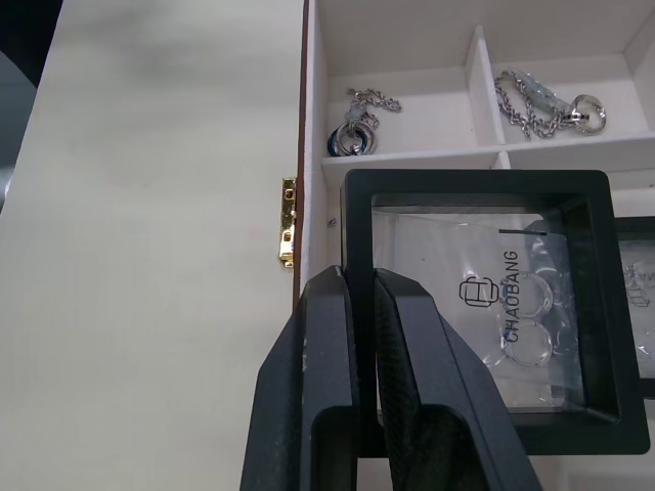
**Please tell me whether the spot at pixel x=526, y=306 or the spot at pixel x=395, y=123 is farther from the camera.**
The spot at pixel x=395, y=123.

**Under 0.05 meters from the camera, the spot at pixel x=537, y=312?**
No.

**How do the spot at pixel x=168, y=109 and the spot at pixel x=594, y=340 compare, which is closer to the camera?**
The spot at pixel x=594, y=340.

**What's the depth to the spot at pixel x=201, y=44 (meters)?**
0.254 meters.

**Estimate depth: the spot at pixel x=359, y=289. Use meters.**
0.097 meters.

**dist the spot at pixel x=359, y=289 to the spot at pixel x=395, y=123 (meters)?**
0.136 meters.

